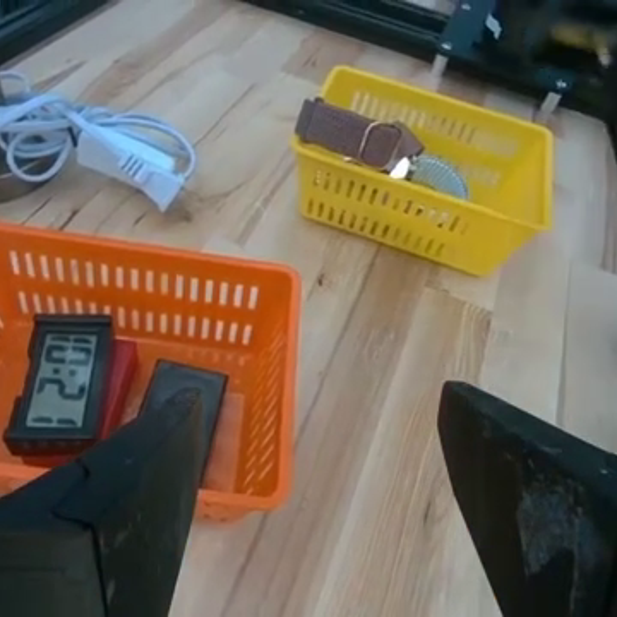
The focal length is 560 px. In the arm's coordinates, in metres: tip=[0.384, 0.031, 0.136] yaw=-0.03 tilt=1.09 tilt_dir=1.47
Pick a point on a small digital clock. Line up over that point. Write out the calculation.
Small digital clock: pixel (62, 381)
Spot straight below the gripper: (254, 612)
Error right in the picture ≈ -0.087 m
Error up in the picture ≈ 0.076 m
Picture right, in the arm's axes = (cos(yaw), sin(yaw)) = (cos(-0.03), sin(-0.03)) = (1.000, -0.030)
Picture up, in the arm's axes = (-sin(yaw), cos(yaw)) = (0.030, 1.000)
Move = error right × picture right + error up × picture up = -0.087 × (1.000, -0.030) + 0.076 × (0.030, 1.000) = (-0.085, 0.079) m
Goal = tip + move = (0.384, 0.031) + (-0.085, 0.079) = (0.299, 0.110) m
Length of the move = √((-0.085)² + 0.079²) = 0.116 m
Lined up already (within 0.02 m)? 0.116 ≥ 0.02, so no
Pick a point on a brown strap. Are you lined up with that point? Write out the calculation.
Brown strap: pixel (355, 127)
Spot straight below the gripper: (254, 612)
Error right in the picture ≈ 0.042 m
Error up in the picture ≈ 0.230 m
Picture right, in the arm's axes = (cos(yaw), sin(yaw)) = (cos(-0.03), sin(-0.03)) = (1.000, -0.030)
Picture up, in the arm's axes = (-sin(yaw), cos(yaw)) = (0.030, 1.000)
Move = error right × picture right + error up × picture up = 0.042 × (1.000, -0.030) + 0.230 × (0.030, 1.000) = (0.049, 0.229) m
Goal = tip + move = (0.384, 0.031) + (0.049, 0.229) = (0.433, 0.260) m
Length of the move = √(0.049² + 0.229²) = 0.234 m
Lined up (within 0.02 m)? 0.234 ≥ 0.02, so no
